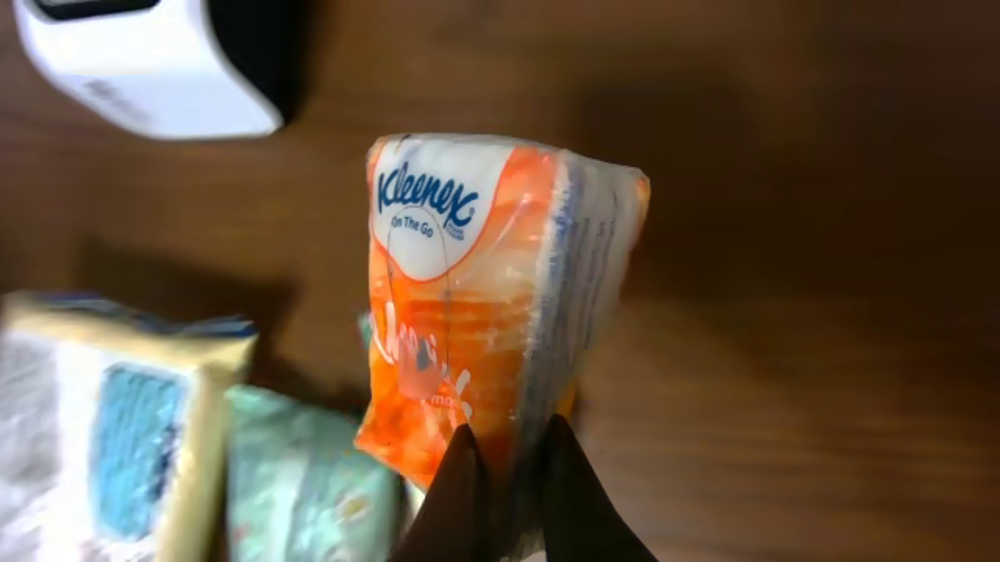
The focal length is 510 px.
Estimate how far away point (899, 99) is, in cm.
17.1
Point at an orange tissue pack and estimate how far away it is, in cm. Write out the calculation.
Pixel: (485, 297)
Endpoints: (492, 468), (510, 139)
Size in pixels = sqrt((510 - 492)**2 + (468 - 139)**2) = 329 px
Actual size ~ 5.4 cm
Depth = focal length * actual size / size in pixels = 510 * 5.4 / 329 = 8.4 cm
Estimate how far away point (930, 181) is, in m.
0.17
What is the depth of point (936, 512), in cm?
15.4
